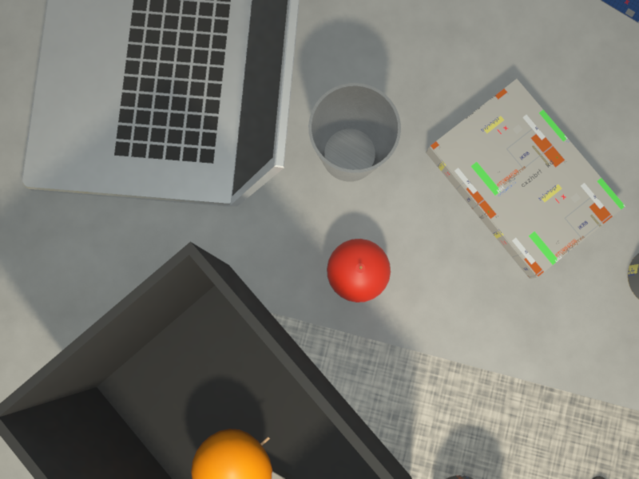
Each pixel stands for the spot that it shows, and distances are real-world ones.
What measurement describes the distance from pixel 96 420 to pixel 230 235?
0.234 meters

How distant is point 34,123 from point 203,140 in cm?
19.0

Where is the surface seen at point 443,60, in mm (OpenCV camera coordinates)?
(143, -207, 750)

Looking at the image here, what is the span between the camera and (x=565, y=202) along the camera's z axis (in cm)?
70.3

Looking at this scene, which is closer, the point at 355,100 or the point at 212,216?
the point at 355,100

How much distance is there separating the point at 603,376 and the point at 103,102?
0.630 meters

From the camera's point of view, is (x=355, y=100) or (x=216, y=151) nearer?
(x=355, y=100)

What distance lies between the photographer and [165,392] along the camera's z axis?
0.700 metres

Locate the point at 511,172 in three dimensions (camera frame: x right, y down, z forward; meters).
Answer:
(0.209, -0.073, 0.707)

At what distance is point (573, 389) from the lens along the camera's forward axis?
70.4 centimetres

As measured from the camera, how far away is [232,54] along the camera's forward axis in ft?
2.420

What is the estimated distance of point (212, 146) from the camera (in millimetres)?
723

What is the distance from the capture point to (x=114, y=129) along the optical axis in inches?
28.61

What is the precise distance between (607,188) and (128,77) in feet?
1.783

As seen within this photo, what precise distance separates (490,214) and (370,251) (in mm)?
144

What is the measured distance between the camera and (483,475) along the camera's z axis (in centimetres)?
69.3

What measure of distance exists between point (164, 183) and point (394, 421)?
362mm

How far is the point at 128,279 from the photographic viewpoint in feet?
2.357

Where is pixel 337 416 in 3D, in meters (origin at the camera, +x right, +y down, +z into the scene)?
(0.013, 0.132, 0.486)

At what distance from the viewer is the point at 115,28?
2.431 ft
